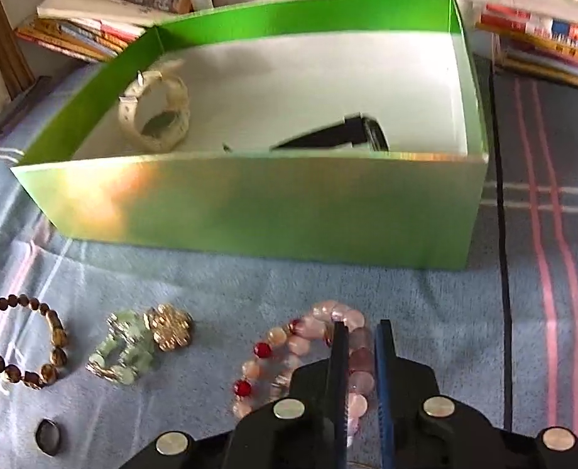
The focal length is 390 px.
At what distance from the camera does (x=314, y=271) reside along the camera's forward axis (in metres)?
0.198

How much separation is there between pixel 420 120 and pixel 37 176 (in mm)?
261

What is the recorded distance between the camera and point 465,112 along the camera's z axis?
182 mm

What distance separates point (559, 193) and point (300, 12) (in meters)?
0.241

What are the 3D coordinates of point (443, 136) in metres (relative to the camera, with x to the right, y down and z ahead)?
(0.103, -0.067, 0.240)

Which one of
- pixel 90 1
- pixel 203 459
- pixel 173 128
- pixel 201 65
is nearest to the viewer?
pixel 203 459

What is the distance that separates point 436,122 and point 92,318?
0.862ft

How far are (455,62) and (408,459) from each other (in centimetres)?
24.8

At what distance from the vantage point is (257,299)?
0.643ft

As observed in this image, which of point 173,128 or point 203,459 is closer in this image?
point 203,459

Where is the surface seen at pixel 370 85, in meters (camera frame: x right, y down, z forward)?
(0.064, -0.123, 0.296)

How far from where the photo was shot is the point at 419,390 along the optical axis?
0.083m

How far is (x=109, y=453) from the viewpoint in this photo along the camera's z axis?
158mm

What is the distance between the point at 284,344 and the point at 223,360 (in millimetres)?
32

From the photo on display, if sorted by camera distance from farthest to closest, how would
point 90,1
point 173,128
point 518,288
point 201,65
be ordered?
point 90,1 > point 201,65 > point 173,128 > point 518,288

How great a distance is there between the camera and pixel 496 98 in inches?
9.75

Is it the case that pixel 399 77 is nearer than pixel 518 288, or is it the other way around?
pixel 518 288

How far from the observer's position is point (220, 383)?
0.172m

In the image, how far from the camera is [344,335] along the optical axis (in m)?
0.112

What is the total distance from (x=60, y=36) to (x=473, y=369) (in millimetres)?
661

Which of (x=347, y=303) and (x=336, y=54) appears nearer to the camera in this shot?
(x=347, y=303)

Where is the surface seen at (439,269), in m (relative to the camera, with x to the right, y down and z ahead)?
(0.074, 0.017, 0.181)

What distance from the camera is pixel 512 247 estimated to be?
0.582ft
